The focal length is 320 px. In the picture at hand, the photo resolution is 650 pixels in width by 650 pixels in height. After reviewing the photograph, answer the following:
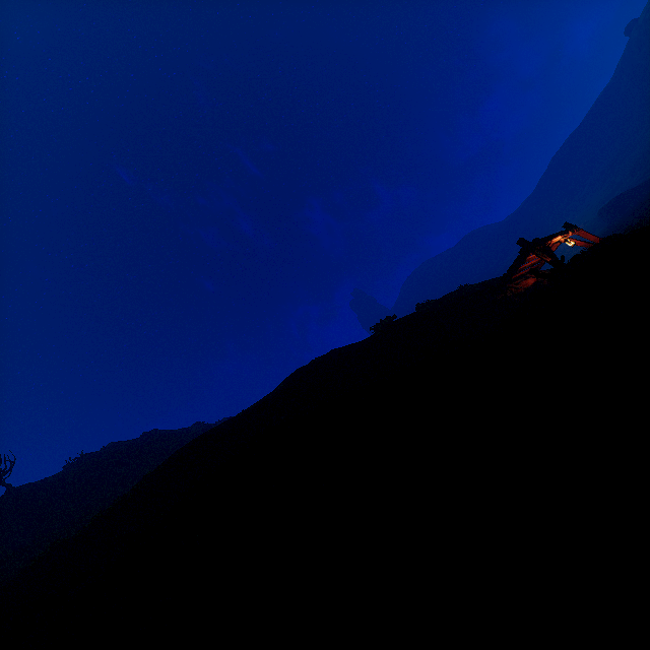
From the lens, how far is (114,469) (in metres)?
26.8

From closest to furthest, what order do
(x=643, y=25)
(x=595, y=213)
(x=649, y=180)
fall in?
(x=649, y=180) < (x=595, y=213) < (x=643, y=25)

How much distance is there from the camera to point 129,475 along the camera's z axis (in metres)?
26.1

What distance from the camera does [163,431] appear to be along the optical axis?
1344 inches

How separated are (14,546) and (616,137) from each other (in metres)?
122

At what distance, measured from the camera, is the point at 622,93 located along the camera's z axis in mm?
77000

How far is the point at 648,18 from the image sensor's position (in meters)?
63.4

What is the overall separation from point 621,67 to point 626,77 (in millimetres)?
6042

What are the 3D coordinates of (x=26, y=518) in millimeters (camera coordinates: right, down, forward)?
(-21196, 13757, 23109)

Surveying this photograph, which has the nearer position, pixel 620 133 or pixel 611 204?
pixel 611 204

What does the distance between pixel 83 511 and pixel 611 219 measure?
233 ft

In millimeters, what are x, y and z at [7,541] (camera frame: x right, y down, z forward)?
(-21057, 14386, 21562)

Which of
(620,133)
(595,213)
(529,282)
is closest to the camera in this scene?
(529,282)

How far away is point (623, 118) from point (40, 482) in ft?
402

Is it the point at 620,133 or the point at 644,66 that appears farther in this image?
the point at 620,133

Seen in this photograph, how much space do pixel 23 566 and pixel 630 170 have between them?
90.8 meters

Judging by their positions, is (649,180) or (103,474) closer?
(103,474)

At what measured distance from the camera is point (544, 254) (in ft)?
37.3

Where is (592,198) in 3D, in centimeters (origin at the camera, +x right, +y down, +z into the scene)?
(6135, -2899, 7450)

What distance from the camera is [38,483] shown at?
2622 centimetres

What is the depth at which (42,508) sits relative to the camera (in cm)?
2339

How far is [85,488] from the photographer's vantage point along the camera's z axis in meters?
25.0

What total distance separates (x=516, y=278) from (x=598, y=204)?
71900 mm
